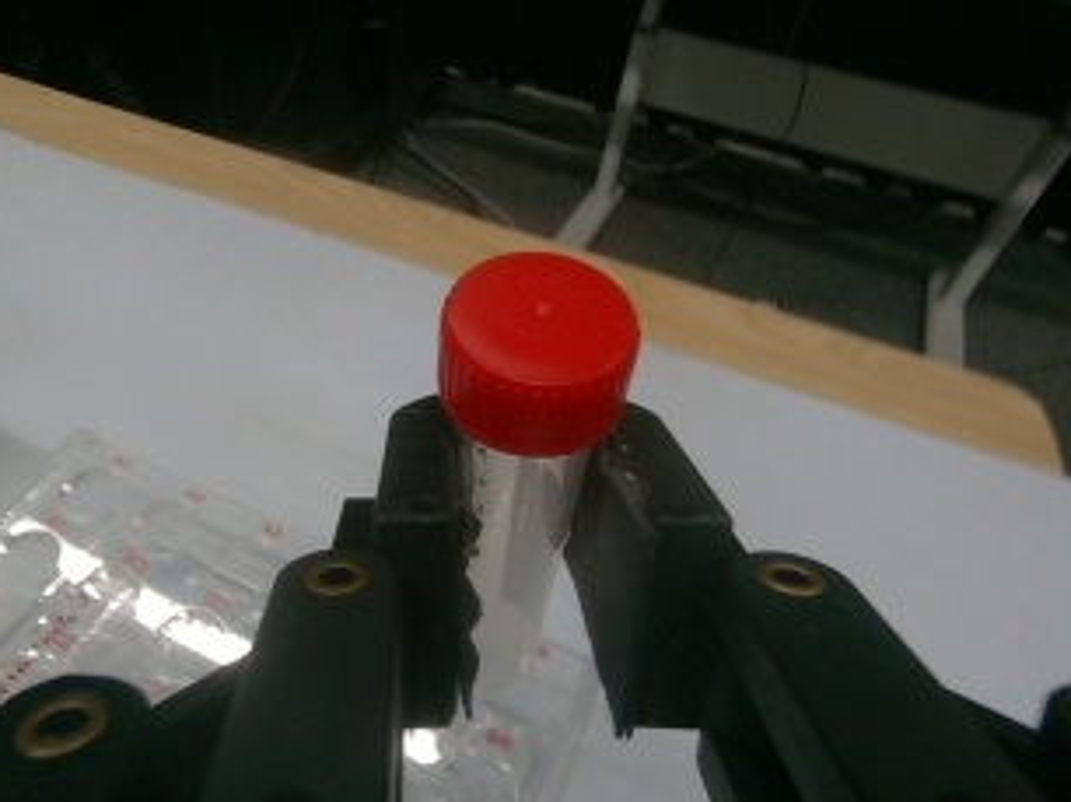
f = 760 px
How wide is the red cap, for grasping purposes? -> About 0.017 metres.
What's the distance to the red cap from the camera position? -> About 0.067 metres.
